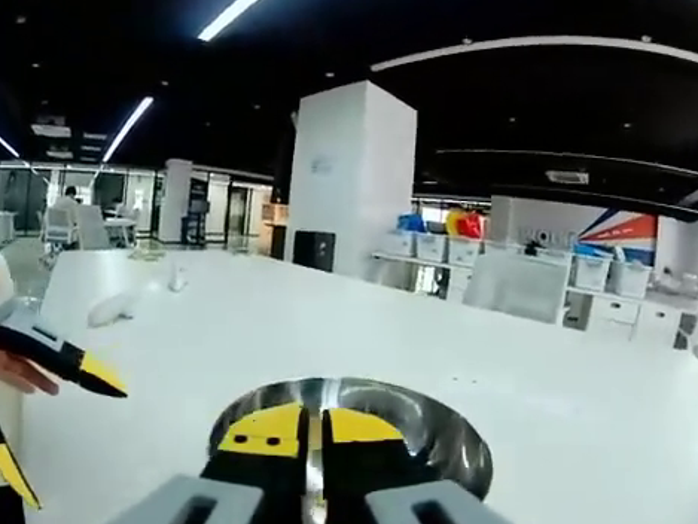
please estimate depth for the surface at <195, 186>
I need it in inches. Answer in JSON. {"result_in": 203.1}
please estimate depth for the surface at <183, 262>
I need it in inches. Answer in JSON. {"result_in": 50.7}
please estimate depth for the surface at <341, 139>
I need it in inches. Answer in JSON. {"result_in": 121.8}
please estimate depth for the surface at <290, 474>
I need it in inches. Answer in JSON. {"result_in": 2.5}
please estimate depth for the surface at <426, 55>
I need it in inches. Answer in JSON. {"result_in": 97.5}
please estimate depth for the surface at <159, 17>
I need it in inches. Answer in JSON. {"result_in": 69.3}
